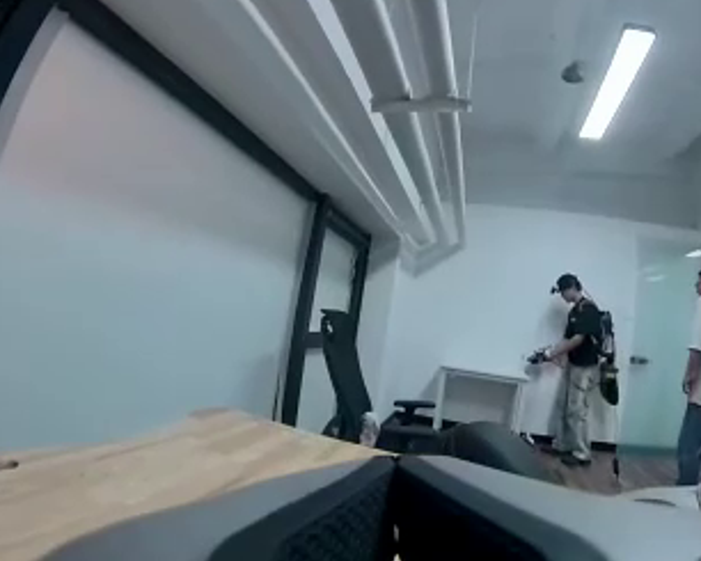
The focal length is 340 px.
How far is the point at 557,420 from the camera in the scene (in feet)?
9.699

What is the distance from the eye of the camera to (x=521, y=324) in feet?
10.697

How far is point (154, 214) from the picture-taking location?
1.127m

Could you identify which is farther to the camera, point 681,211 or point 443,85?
point 681,211

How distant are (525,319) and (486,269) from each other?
67.6 cm

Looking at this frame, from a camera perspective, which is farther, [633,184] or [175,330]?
[633,184]

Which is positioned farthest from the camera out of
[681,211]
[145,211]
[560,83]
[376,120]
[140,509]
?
[681,211]

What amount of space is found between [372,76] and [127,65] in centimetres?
85.6

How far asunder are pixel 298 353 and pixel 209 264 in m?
0.846

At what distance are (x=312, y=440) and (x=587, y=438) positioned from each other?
307.2 cm

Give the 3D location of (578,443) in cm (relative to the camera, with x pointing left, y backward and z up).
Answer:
(-207.9, -259.1, -152.1)

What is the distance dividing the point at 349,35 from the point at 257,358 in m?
1.525

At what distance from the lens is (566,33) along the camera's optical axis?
195.6 cm

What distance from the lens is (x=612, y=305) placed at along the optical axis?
297.4cm

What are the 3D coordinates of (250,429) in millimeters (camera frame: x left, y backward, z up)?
(275, -882, -398)

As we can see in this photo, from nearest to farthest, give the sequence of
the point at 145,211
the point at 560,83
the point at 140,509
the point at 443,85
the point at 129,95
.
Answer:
the point at 140,509
the point at 129,95
the point at 145,211
the point at 443,85
the point at 560,83

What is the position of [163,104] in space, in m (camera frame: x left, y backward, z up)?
(0.650, -1.066, 0.601)

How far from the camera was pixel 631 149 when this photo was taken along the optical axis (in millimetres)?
3011

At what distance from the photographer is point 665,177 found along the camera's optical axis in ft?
9.781

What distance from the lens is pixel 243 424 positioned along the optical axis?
907 mm

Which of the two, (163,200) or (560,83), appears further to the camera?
(560,83)

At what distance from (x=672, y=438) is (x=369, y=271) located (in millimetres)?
3609

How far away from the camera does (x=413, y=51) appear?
211.6 centimetres
